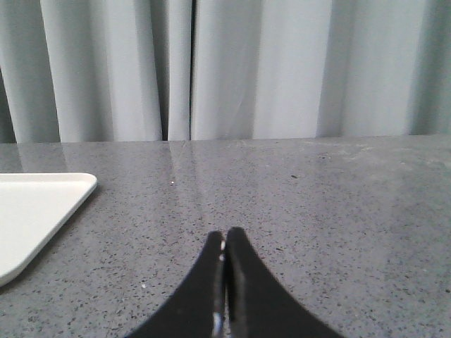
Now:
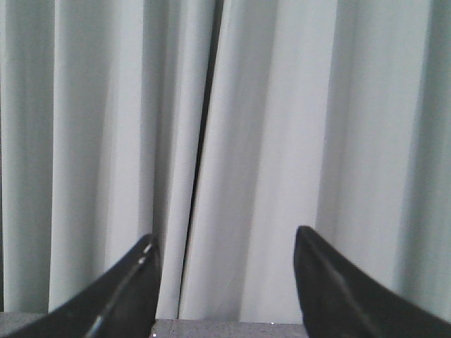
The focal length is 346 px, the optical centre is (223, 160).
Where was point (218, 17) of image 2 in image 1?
out of view
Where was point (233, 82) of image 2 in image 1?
out of view
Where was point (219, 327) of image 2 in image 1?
[231, 142]
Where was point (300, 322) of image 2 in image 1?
[313, 137]
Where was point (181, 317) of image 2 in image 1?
[193, 138]
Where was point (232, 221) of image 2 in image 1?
[238, 35]
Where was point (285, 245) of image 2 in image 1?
[296, 57]
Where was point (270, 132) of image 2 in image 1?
out of view
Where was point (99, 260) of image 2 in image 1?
[104, 90]
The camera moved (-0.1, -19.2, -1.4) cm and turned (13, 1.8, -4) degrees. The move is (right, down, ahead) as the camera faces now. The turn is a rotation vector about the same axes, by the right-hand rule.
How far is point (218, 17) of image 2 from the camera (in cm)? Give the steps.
In image 1: out of view, so can't triangulate
Depth by eye ≈ 62.6 cm
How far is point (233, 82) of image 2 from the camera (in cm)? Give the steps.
In image 1: out of view, so can't triangulate
Depth by eye ≈ 61.8 cm
